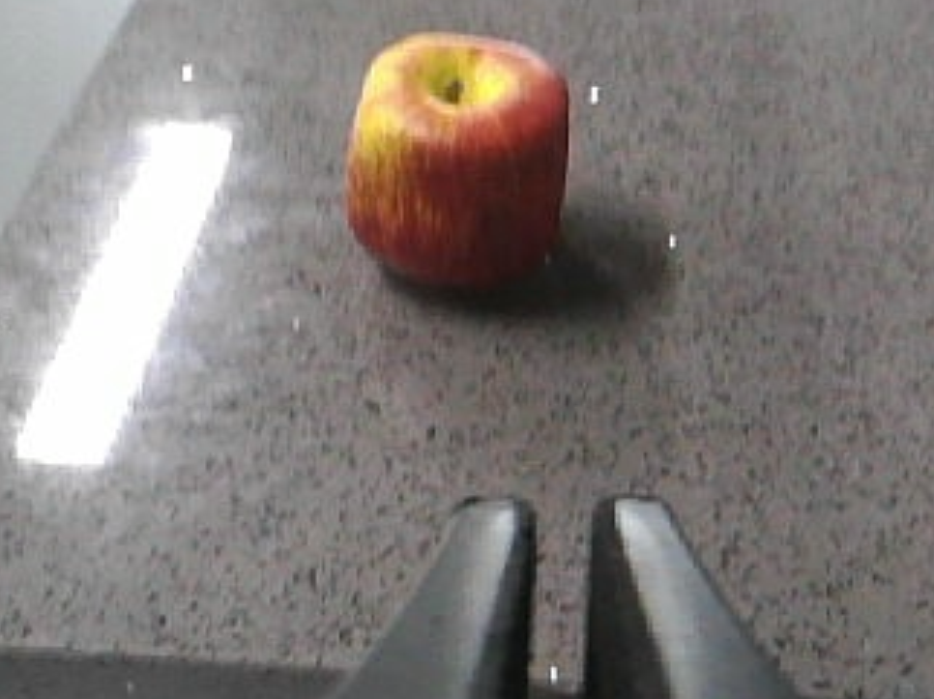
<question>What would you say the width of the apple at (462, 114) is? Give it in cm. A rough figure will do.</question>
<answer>It's about 6 cm across.</answer>
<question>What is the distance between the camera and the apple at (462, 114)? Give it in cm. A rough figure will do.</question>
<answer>It's 40 cm away.</answer>
